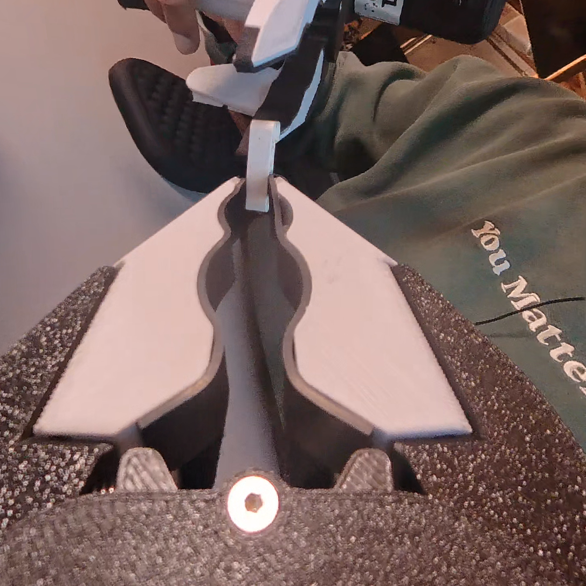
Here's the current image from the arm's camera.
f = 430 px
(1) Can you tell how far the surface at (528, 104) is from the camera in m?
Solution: 0.348
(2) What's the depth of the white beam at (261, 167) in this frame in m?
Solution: 0.141
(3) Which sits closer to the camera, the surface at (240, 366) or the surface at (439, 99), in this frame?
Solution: surface at (240, 366)
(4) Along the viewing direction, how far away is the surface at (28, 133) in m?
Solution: 0.225
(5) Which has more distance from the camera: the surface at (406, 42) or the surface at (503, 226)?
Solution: surface at (406, 42)
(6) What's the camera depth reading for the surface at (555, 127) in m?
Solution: 0.336
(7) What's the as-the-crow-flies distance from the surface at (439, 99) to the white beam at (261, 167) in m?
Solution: 0.298
